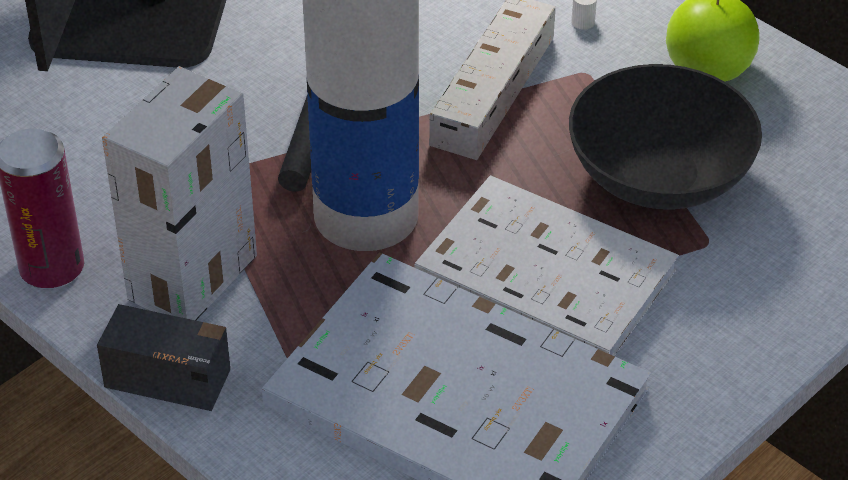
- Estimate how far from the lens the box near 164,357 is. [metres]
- Approximately 1.42 m.
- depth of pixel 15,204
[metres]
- I'd estimate 1.47 m.
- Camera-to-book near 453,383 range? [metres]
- It's 1.44 m away.
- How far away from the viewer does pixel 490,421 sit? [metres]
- Estimated at 1.42 m.
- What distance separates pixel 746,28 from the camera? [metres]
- Roughly 1.67 m from the viewpoint.
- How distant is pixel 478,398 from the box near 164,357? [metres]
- That's roughly 0.24 m.
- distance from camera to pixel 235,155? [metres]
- Around 1.46 m.
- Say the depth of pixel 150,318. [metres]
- The camera is 1.44 m from pixel 150,318.
